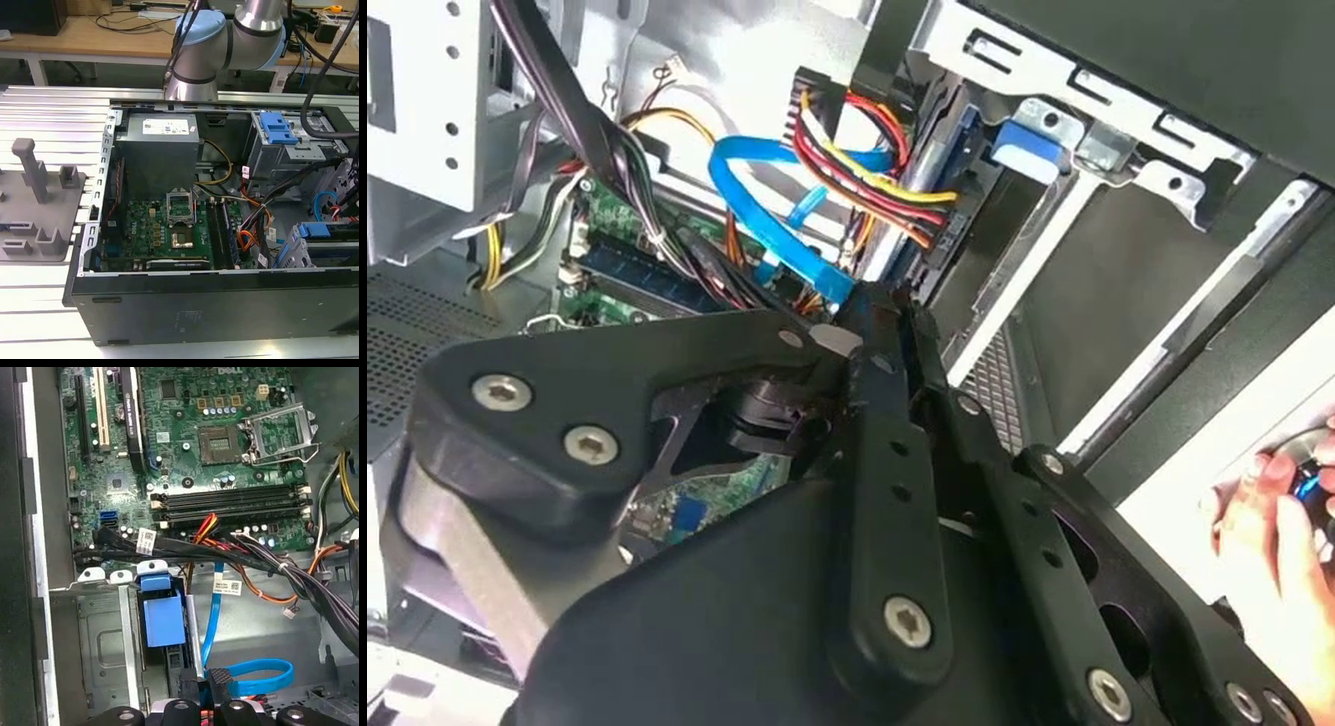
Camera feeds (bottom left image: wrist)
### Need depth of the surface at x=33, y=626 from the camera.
Roughly 16.7 centimeters.

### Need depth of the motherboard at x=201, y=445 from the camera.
Roughly 34.7 centimeters.

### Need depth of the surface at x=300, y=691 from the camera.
Roughly 33.1 centimeters.

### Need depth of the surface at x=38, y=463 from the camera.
Roughly 18.4 centimeters.

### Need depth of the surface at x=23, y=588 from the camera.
Roughly 16.6 centimeters.

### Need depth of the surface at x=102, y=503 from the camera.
Roughly 33.2 centimeters.

